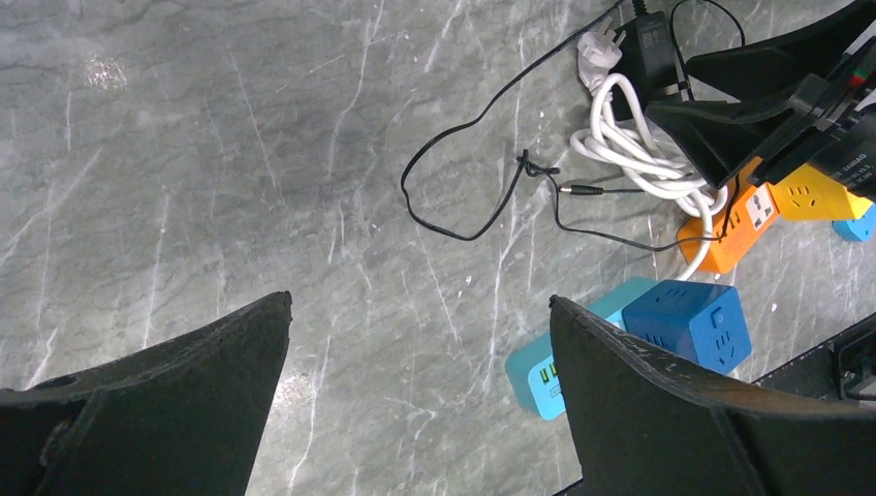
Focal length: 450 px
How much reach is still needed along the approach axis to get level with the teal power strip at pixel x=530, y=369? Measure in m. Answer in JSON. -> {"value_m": 0.06}
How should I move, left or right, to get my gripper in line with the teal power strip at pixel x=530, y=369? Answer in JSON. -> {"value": "right"}
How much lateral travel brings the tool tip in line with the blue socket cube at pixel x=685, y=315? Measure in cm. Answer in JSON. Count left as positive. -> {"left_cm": -18}
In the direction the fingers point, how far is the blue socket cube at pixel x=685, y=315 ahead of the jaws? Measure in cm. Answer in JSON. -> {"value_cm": 9}
